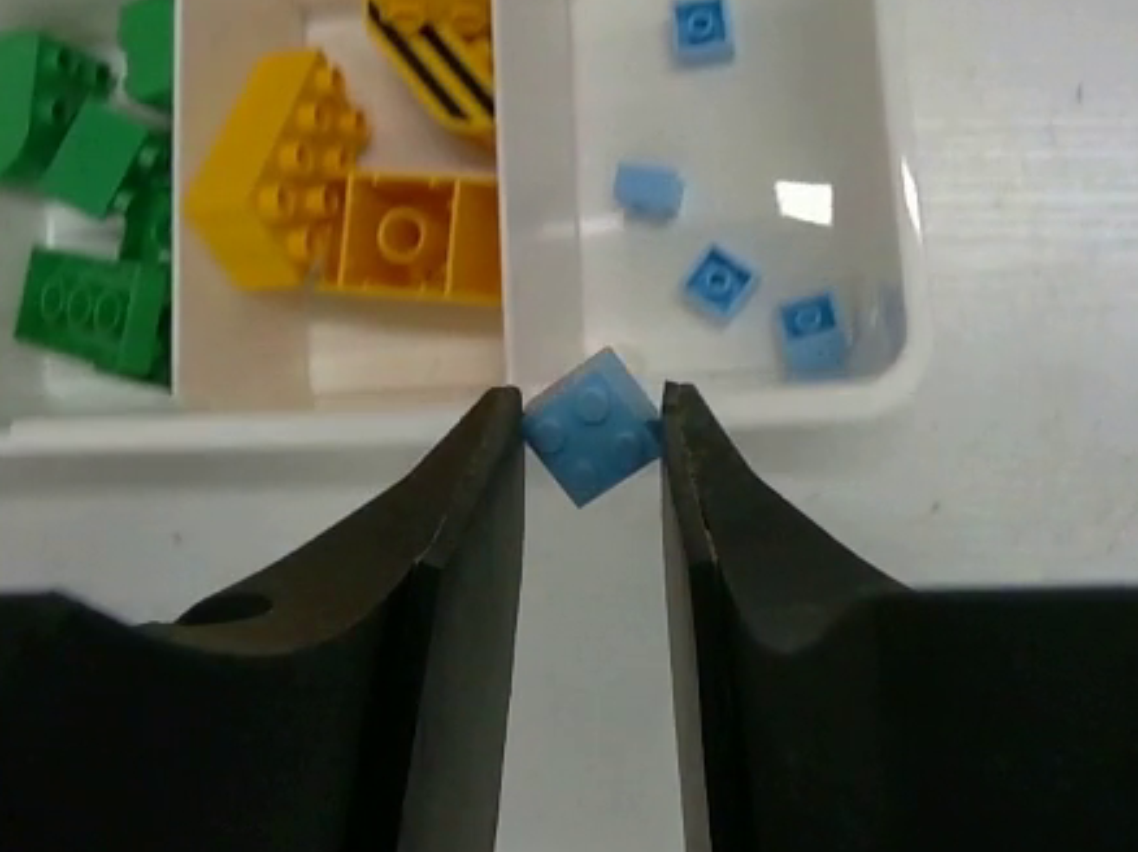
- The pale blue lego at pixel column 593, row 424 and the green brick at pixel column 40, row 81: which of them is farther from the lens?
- the green brick
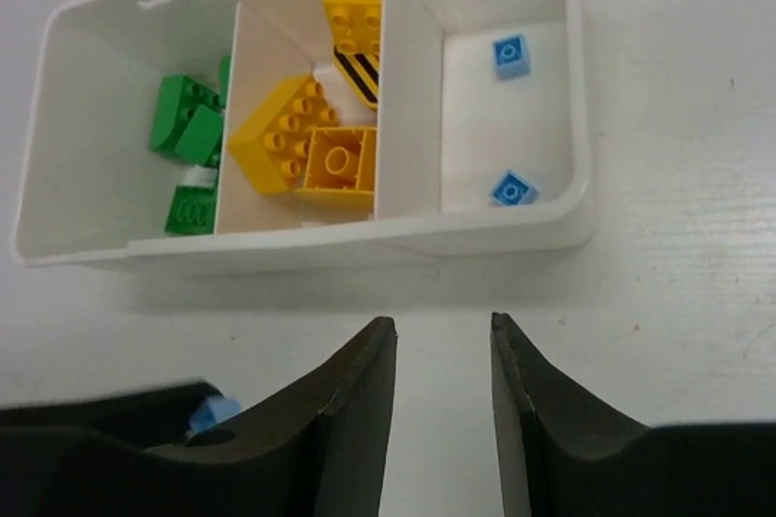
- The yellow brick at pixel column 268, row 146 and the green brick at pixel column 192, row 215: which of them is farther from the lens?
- the green brick
